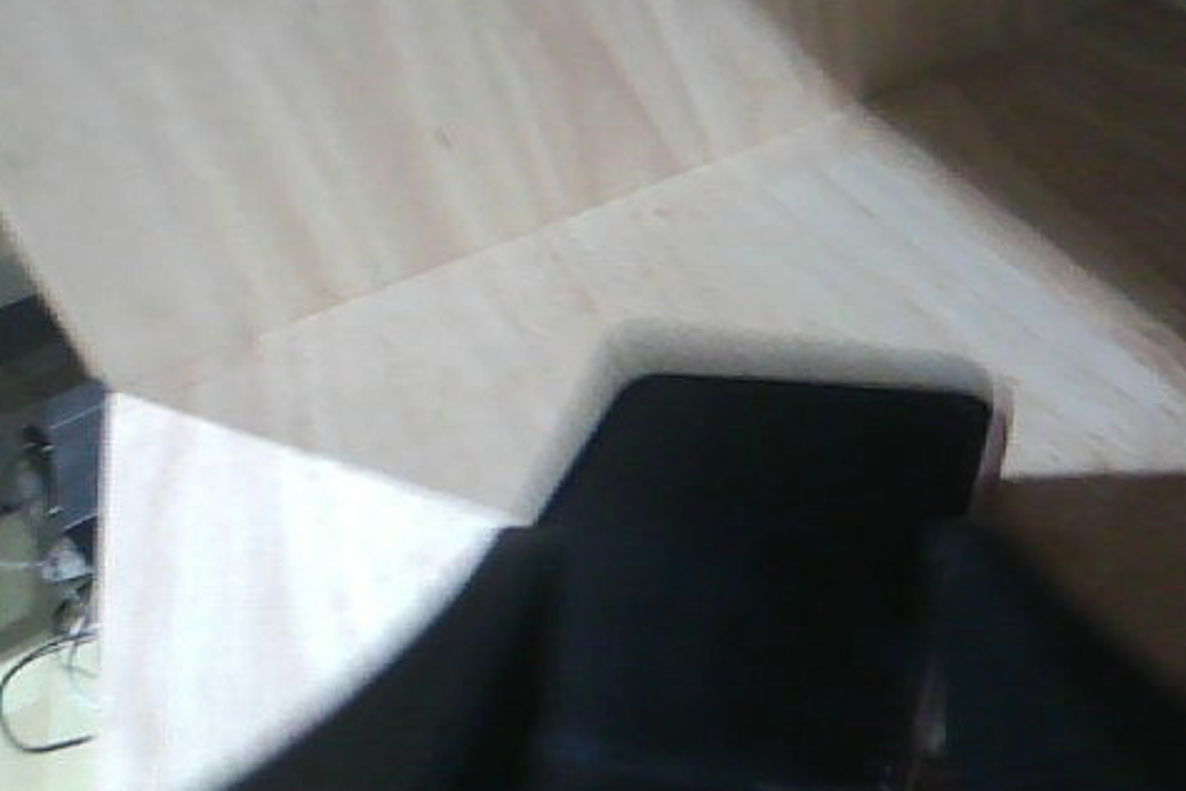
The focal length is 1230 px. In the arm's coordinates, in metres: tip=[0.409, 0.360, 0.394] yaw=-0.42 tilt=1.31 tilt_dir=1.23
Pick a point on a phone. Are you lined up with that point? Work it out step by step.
Phone: at (739, 657)
Spot straight below the gripper: below the image
Offset right in the image ≈ -0.018 m
Offset up in the image ≈ 0.051 m
Image right, in the arm's axes = (cos(yaw), sin(yaw)) = (cos(-0.42), sin(-0.42)) = (0.913, -0.408)
Image up, in the arm's axes = (-sin(yaw), cos(yaw)) = (0.408, 0.913)
Move = offset right × image right + offset up × image up = -0.018 × (0.913, -0.408) + 0.051 × (0.408, 0.913) = (0.004, 0.054) m
New position = tip + move = (0.409, 0.360) + (0.004, 0.054) = (0.413, 0.414) m
Length of the move = √(0.004² + 0.054²) = 0.054 m
Lined up (within 0.02 m)? 0.054 ≥ 0.02, so no
